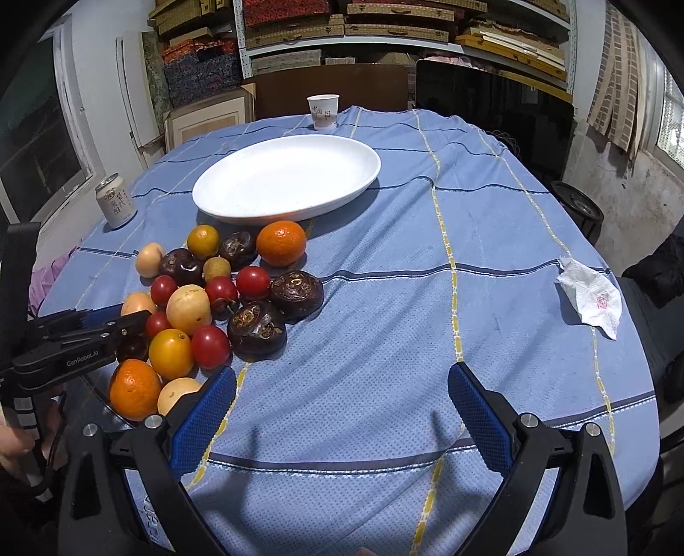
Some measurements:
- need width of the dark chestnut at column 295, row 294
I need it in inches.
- My estimate is 1.5 in.
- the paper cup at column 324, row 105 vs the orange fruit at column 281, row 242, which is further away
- That's the paper cup.
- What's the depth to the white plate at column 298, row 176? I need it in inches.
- Close to 13.8 in.
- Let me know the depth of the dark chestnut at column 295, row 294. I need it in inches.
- The depth is 7.6 in.
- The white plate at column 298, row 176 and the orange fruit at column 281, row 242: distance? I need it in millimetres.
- 183 mm or so.
